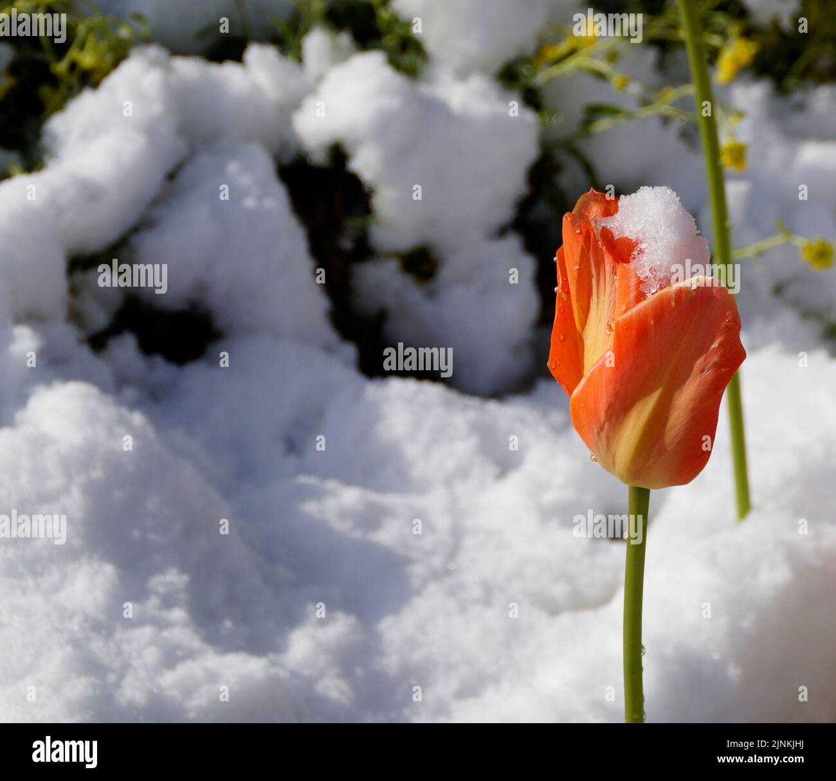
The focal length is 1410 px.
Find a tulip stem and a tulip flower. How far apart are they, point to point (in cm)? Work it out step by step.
Tulip stem: at (635, 607), depth ≈ 31.6 cm
Tulip flower: at (640, 359), depth ≈ 29.4 cm
Offset across the image ≈ 5.5 cm
Depth offset = 31.6 − 29.4 = 2.2 cm
Total distance = √(offset across the image² + depth offset²) = √(5.5² + 2.2²) = 5.9 cm
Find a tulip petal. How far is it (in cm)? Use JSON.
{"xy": [660, 386], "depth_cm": 29.8}
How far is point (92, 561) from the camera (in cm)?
43.9
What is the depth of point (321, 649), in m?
0.460
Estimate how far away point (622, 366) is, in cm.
29.5
